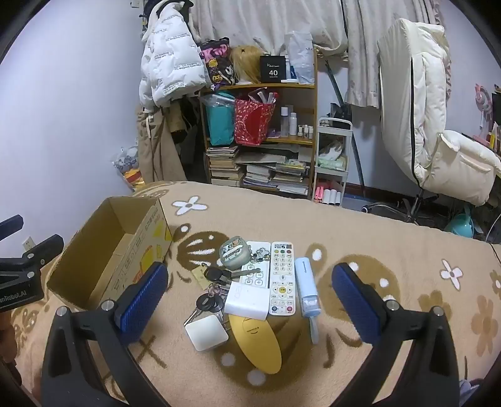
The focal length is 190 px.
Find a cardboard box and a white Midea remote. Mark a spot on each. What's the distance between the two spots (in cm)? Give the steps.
Cardboard box: pixel (98, 250), depth ≈ 30.5 cm
White Midea remote: pixel (282, 274), depth ≈ 31.2 cm
Offset across the image ≈ 37.2 cm
Depth offset = 31.2 - 30.5 = 0.7 cm
Distance = sqrt(offset across the image^2 + depth offset^2) = sqrt(37.2^2 + 0.7^2) = 37.2 cm
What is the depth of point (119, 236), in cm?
38.2
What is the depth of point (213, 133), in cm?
108.1
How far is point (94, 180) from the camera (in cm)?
100.0
